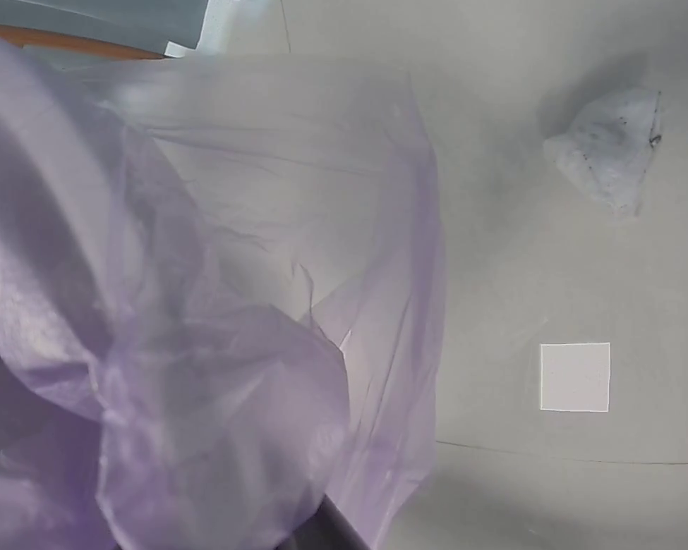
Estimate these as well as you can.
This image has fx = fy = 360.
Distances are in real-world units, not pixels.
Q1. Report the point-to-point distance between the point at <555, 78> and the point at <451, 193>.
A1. 17.1 centimeters

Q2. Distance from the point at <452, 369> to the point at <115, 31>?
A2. 77.0 centimeters

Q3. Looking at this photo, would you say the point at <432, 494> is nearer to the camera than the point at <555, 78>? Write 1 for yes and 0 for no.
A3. 0

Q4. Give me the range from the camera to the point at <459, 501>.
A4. 42.8 centimeters

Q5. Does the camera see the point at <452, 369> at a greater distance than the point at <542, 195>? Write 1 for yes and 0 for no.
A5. 1

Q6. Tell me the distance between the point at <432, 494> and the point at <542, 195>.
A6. 38.3 centimeters

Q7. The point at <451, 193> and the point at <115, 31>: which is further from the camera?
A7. the point at <115, 31>

